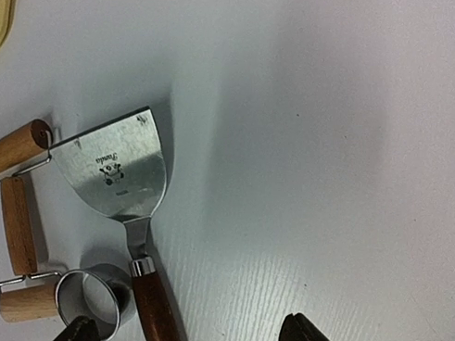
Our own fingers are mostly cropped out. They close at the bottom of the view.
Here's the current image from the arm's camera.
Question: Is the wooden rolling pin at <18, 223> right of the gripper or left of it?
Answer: To bring the tool in line with the wooden rolling pin at <18, 223>, nudge it left.

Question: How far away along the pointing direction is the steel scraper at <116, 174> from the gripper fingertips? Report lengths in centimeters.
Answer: Along the gripper's pointing direction, the steel scraper at <116, 174> lies ahead of the fingertips by 14.5 cm.

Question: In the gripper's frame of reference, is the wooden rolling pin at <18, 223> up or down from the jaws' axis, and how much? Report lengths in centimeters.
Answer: The TCP, moving up or down in gripper coordinates to center on the wooden rolling pin at <18, 223>, needs to go 7.0 cm down.

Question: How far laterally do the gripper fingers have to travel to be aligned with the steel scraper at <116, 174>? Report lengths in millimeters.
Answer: The TCP must translate sideways to align with the steel scraper at <116, 174>, by 58 mm left.

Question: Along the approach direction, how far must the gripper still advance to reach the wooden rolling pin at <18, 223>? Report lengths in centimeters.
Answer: The approach-axis offset between the TCP and the wooden rolling pin at <18, 223> is 14.8 cm.

